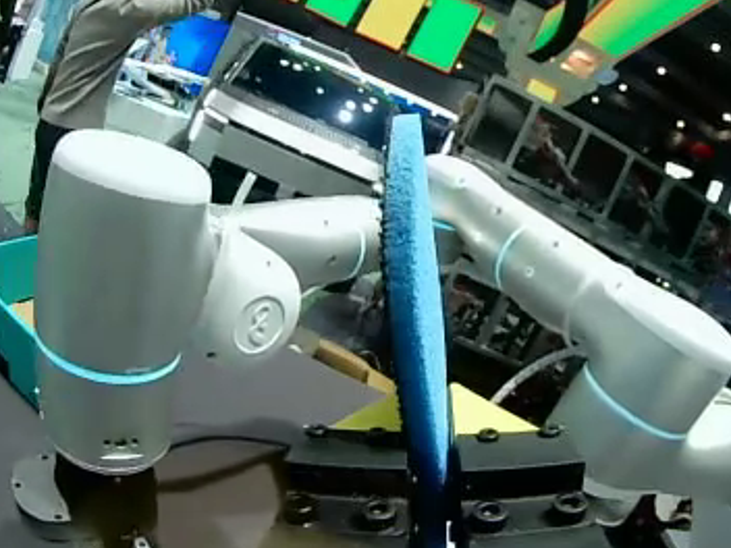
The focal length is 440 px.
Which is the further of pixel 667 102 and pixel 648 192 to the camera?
pixel 667 102

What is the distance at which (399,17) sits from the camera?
5837mm

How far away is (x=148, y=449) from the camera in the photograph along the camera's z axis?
23.5 cm

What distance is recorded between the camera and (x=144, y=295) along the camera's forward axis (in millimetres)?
197

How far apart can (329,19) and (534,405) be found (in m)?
6.039

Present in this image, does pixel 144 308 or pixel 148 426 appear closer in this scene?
pixel 144 308

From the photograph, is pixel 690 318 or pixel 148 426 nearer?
pixel 148 426

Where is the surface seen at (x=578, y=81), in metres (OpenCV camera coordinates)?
(3.022, -2.790, 5.402)

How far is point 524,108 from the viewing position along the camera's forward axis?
2041mm

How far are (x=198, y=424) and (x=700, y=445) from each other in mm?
727

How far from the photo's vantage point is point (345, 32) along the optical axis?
603.9cm

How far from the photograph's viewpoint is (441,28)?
5.816 meters

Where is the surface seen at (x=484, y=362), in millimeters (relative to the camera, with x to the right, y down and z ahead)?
(742, 573, 2699)

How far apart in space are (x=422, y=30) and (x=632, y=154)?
497.9cm

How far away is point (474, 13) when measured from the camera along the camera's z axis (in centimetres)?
564.6

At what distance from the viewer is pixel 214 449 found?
67.2 centimetres

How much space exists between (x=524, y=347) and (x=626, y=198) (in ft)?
3.621
